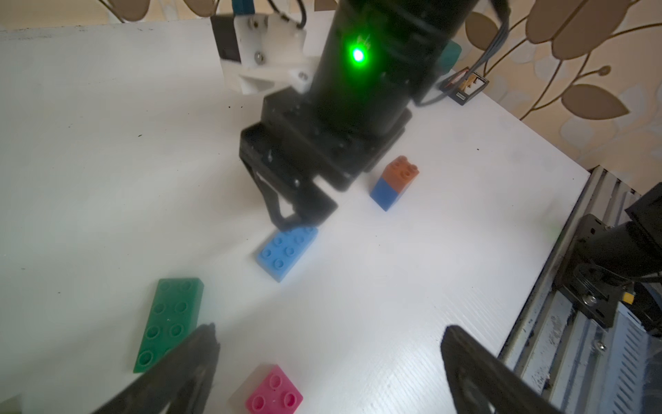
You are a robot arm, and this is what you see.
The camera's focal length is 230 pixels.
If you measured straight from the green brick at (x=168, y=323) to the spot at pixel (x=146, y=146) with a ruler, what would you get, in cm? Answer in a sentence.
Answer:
The distance separating the green brick at (x=168, y=323) and the spot at pixel (x=146, y=146) is roughly 20.5 cm.
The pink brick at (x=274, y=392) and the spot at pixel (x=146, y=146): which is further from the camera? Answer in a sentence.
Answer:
Comparing the pink brick at (x=274, y=392) with the spot at pixel (x=146, y=146), the object at greater depth is the spot at pixel (x=146, y=146).
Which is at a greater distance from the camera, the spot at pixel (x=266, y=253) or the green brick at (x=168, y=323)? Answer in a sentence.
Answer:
Of the spot at pixel (x=266, y=253) and the green brick at (x=168, y=323), the one sitting further away is the spot at pixel (x=266, y=253).
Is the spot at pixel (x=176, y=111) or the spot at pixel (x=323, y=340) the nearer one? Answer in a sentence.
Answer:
Depth-wise, of the spot at pixel (x=176, y=111) and the spot at pixel (x=323, y=340), the nearer is the spot at pixel (x=323, y=340).
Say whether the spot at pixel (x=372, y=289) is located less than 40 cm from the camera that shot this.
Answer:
yes
